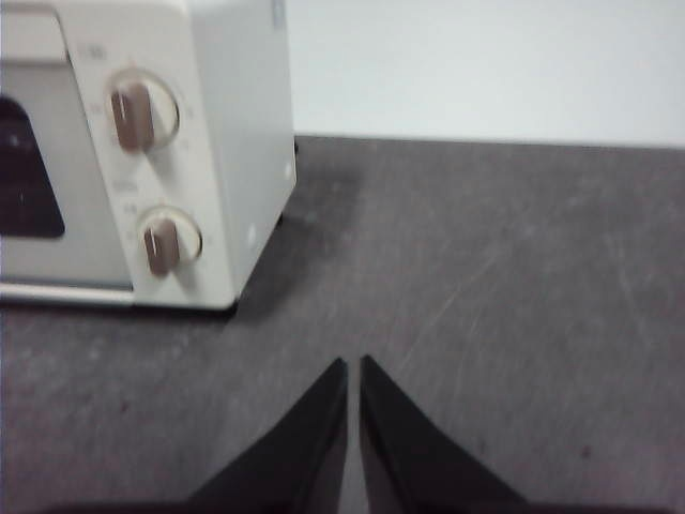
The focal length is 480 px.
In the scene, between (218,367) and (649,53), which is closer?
(218,367)

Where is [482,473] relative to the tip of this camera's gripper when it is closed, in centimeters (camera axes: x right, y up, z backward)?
(1.8, -0.2, 5.2)

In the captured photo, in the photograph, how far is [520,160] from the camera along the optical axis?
24.71 inches

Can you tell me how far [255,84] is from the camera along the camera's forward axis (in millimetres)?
314

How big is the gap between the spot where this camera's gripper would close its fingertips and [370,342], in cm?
20.2

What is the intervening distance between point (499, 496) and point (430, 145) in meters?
0.64

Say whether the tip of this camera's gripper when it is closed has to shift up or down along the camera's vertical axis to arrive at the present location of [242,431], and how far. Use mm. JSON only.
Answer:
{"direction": "down", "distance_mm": 65}

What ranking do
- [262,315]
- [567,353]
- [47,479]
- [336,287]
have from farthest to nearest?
1. [336,287]
2. [262,315]
3. [567,353]
4. [47,479]

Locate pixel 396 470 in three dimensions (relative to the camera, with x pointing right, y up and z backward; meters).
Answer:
(0.007, -0.032, -0.072)

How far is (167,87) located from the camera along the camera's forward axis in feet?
0.77

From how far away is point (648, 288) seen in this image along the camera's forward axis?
38.1cm

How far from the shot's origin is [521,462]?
0.811 ft

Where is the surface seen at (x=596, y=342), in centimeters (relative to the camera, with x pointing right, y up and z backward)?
(16.5, -5.8, -32.6)

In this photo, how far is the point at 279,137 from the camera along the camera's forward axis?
0.39 metres

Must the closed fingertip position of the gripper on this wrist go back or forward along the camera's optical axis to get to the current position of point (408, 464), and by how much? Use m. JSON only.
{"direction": "back", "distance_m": 0.050}

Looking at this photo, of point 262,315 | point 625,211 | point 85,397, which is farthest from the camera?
point 625,211

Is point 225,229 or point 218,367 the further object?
point 218,367

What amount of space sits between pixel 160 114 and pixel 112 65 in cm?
2.9

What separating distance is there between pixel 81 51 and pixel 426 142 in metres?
0.52

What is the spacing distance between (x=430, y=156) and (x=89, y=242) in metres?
0.45

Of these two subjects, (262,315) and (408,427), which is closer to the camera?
(408,427)

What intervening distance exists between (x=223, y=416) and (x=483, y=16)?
57.3cm

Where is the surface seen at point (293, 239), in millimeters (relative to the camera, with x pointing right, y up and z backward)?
(-52, 15, -441)

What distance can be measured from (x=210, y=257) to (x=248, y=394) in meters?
0.08

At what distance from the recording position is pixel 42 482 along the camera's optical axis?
23.2 cm

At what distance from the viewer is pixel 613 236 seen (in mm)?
454

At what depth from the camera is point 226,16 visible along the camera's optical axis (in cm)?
25.7
